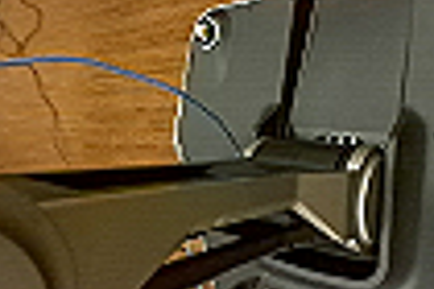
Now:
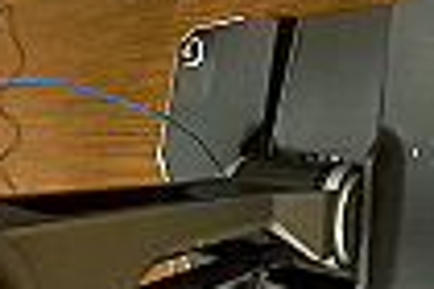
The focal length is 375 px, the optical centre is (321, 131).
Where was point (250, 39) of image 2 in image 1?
[266, 19]
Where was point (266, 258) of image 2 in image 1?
[289, 237]
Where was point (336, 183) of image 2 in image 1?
[358, 165]
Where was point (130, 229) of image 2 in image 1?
[157, 205]
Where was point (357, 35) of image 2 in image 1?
[377, 14]
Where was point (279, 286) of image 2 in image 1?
[301, 268]
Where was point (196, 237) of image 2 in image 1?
[219, 216]
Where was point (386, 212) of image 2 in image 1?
[408, 195]
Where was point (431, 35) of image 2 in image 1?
out of view
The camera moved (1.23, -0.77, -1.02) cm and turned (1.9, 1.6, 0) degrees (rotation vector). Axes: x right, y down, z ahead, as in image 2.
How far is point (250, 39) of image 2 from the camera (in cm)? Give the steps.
In image 1: (266, 19)
Lens distortion: small
With the camera's turn undone = (266, 19) rotated by (-1.9, -1.6, 0) degrees = (256, 32)
Parallax in y = 32 - 39 = -7 px, too small to triangulate
Depth by eye ≈ 62.2 cm
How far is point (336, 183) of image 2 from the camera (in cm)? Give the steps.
In image 1: (358, 165)
Lens distortion: small
With the camera's turn undone = (358, 165) rotated by (-1.9, -1.6, 0) degrees = (348, 177)
Parallax in x = 348 - 336 = 12 px
Pixels from centre = 348 - 321 = 27 px
Depth = (focal length * move right - pixels from centre * move ahead) / parallax = (375 * 1.23 - 27 * (-1.02)) / 12 = (461.25 - (-27.54)) / 12 = 488.79 / 12 = 40.7 cm
